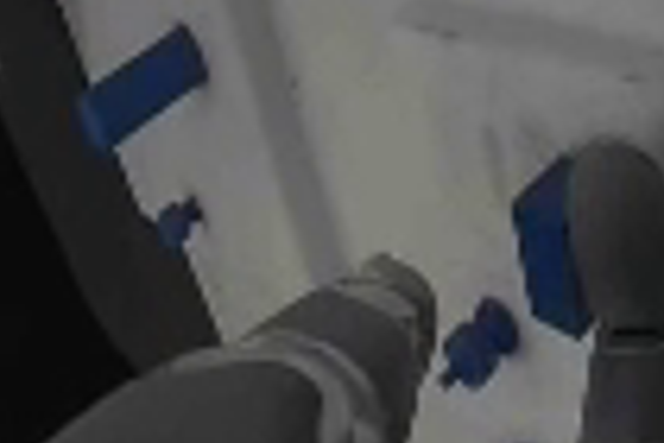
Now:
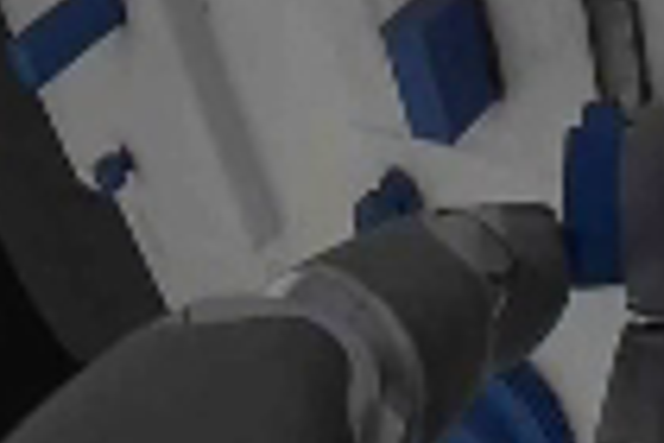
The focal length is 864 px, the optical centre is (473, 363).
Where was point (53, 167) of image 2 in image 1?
[120, 204]
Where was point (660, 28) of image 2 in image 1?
out of view
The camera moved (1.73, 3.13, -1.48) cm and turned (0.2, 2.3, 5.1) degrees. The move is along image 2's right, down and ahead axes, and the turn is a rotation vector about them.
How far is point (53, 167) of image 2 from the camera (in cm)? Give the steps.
In image 1: (120, 204)
Lens distortion: too large to triangulate
Estimated depth ≈ 45.2 cm
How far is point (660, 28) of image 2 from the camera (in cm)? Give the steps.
In image 1: out of view, so can't triangulate
Estimated depth ≈ 14.3 cm
